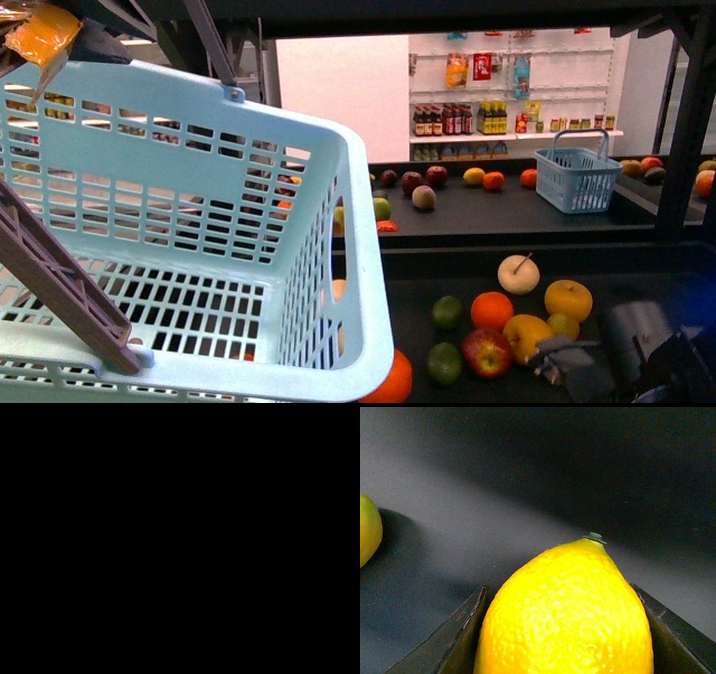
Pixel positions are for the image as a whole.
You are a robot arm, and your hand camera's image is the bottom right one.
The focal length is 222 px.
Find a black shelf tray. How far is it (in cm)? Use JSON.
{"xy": [500, 490], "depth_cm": 18.5}
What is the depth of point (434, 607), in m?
0.167
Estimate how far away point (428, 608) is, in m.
0.167
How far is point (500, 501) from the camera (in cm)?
18.3
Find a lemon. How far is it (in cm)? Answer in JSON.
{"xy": [565, 618], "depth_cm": 6.5}
